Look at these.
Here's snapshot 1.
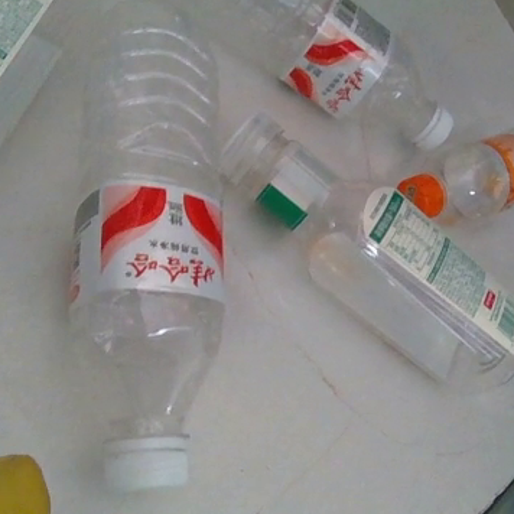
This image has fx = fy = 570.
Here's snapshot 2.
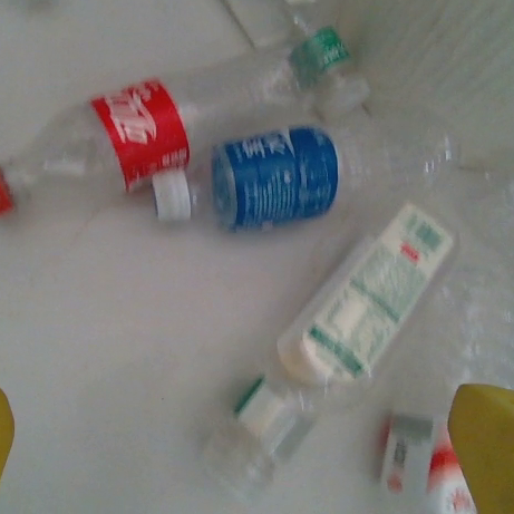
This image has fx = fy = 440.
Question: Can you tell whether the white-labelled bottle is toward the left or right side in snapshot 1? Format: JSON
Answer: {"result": "left"}

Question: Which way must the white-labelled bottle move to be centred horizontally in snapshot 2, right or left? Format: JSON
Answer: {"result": "left"}

